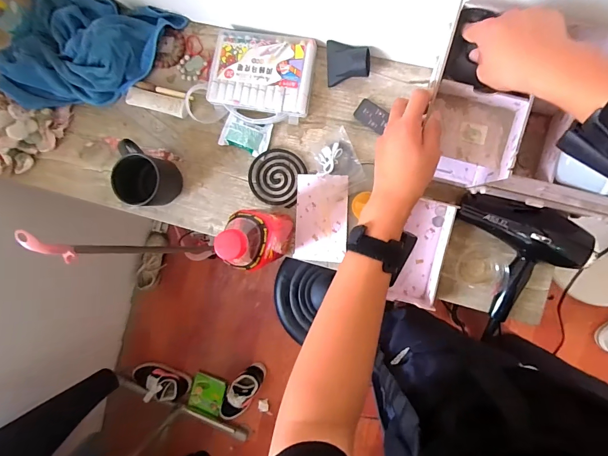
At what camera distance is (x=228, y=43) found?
0.633m

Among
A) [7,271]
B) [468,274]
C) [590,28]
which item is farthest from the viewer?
[7,271]

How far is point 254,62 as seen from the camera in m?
0.626

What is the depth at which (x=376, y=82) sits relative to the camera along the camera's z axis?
0.617 metres

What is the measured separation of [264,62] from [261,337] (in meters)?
1.177

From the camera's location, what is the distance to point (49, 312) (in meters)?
1.217

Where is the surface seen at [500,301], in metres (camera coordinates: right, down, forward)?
(0.335, 0.124, 0.581)

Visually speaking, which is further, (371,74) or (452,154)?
(371,74)

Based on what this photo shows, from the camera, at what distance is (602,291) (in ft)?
4.094

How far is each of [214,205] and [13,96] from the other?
1.307 feet

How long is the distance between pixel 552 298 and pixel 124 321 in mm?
1731

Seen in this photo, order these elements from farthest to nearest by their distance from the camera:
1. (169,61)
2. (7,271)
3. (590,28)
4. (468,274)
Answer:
(7,271), (169,61), (468,274), (590,28)

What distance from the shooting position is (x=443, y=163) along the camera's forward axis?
547mm

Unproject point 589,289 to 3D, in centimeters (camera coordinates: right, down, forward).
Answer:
(109.1, 23.2, 127.6)

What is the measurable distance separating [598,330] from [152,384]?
66.48 inches

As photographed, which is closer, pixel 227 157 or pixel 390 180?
pixel 390 180

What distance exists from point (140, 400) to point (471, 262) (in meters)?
1.438

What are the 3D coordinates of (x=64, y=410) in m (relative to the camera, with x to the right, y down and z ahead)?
(-0.671, 0.511, 1.083)

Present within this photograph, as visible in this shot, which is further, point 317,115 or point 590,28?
point 317,115

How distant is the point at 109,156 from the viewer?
29.09 inches

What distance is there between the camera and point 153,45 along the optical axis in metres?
0.668

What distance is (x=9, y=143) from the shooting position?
700mm

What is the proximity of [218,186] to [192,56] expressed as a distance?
0.843ft
